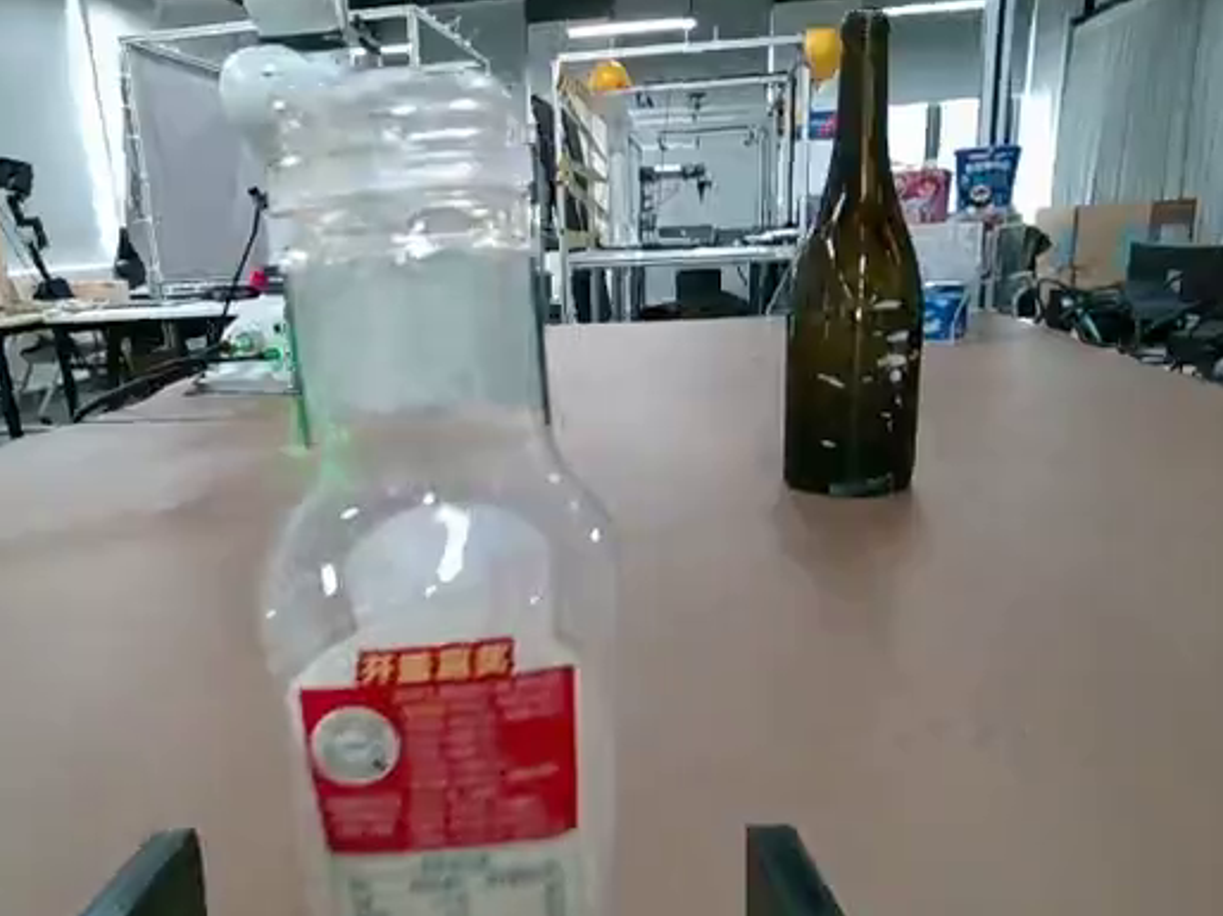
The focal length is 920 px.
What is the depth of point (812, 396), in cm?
60.4
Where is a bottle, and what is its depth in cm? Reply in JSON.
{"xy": [855, 296], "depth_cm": 57.6}
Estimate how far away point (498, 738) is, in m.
0.139
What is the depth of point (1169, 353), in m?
1.125
